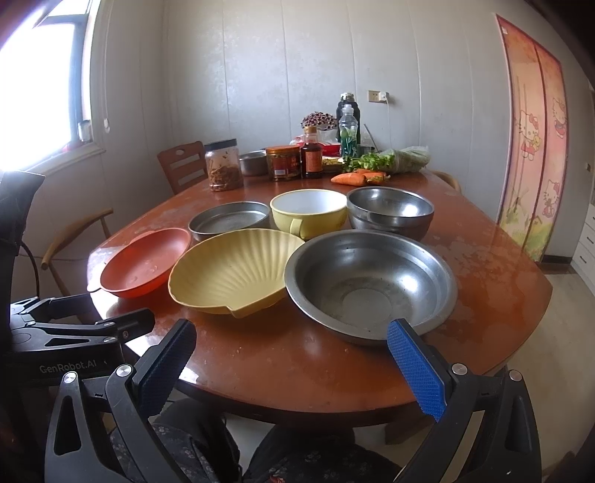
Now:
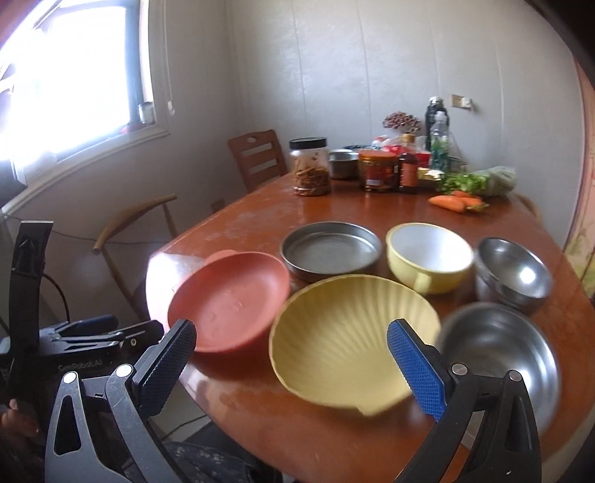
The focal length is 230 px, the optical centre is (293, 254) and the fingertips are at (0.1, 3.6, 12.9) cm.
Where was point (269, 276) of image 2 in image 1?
[178, 244]
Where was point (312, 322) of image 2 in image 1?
[205, 265]
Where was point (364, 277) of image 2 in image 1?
[248, 230]
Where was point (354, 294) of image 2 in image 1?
[240, 243]
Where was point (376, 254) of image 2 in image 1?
[263, 216]
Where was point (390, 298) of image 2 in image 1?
[271, 242]
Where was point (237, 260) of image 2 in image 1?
[154, 237]
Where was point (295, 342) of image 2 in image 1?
[190, 280]
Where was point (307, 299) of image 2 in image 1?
[202, 249]
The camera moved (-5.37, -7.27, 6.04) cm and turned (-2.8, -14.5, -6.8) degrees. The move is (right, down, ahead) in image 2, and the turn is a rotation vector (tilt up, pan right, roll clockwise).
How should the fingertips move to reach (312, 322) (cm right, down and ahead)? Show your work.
Same point in image 1: (205, 265)
Lens distortion: small
Corrected for the turn = (205, 265) rotated by (2.8, 14.5, 6.8) degrees = (267, 247)
Shift in y = 247 - 322 = -75 px
Pixels from centre = 247 - 254 = -7 px
Depth = (focal length * move down - pixels from centre * move ahead) / shift = (230 * (-7.27) - (-7) * 6.04) / (-75) = (-1672.1 - (-42.28)) / (-75) = -1629.82 / (-75) = 21.7 cm
Right of the camera ~ 1.9 cm
Down from the camera ~ 6.7 cm
From the fingertips = (right, down, depth) - fingertips = (1.9, 6.7, 21.7) - (0.1, 3.6, 12.9) = (1.8, 3.1, 8.8) cm
Is that point where the fingertips would close? no
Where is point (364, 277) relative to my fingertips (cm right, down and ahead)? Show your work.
Same point in image 1: (248, 230)
Lens distortion: small
Corrected for the turn = (248, 230) rotated by (2.8, 14.5, 6.8) degrees = (310, 217)
Shift in y = 217 - 277 = -60 px
Pixels from centre = 217 - 254 = -37 px
Depth = (focal length * move down - pixels from centre * move ahead) / shift = (230 * (-7.27) - (-37) * 6.04) / (-60) = (-1672.1 - (-223.48)) / (-60) = -1448.62 / (-60) = 24.1 cm
Right of the camera ~ 7.7 cm
Down from the camera ~ 2.6 cm
From the fingertips = (right, down, depth) - fingertips = (7.7, 2.6, 24.1) - (0.1, 3.6, 12.9) = (7.6, -1.0, 11.2) cm
Is that point where the fingertips would close? no
